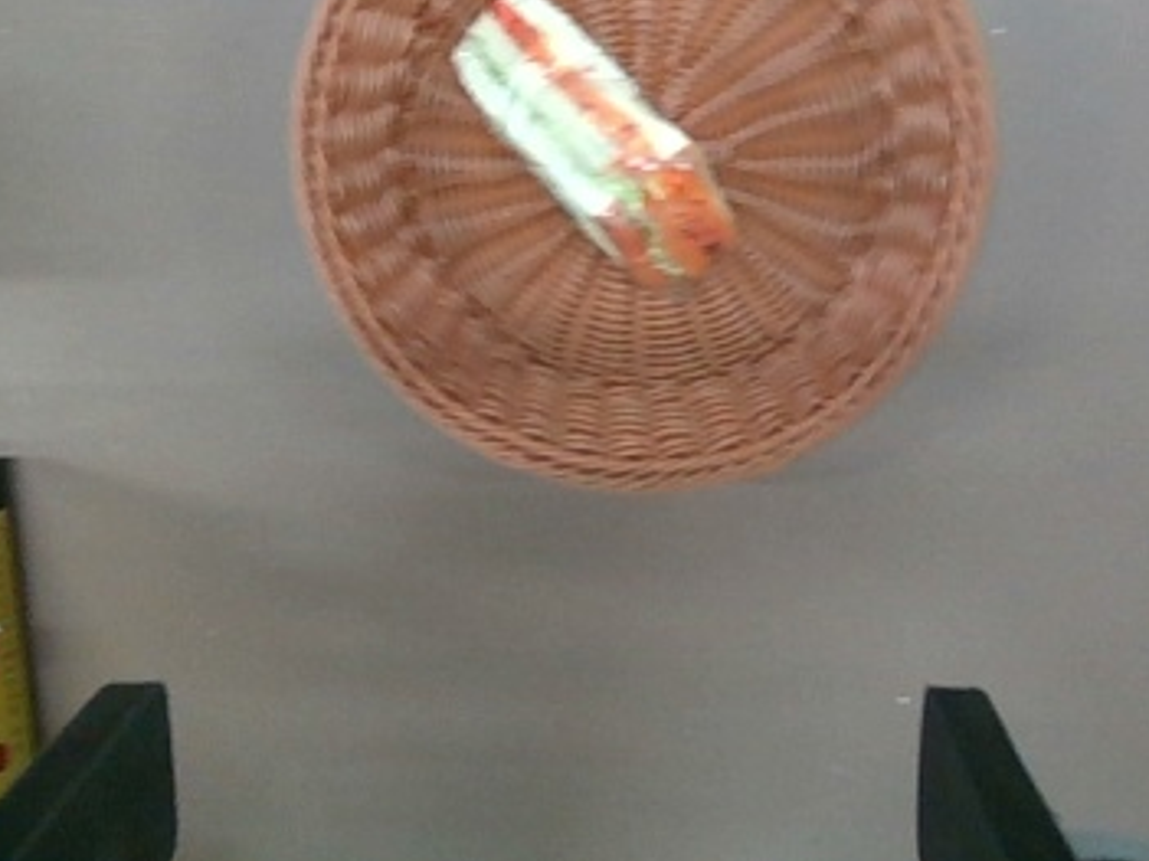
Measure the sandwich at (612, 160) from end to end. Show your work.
Real span ≈ 14.8 cm
Endpoints: (478, 18), (708, 260)
Apparent span = √((708 - 478)² + (260 - 18)²) = 334 px
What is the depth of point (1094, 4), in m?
0.567
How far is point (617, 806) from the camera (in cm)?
65.4
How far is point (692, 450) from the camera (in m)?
0.562
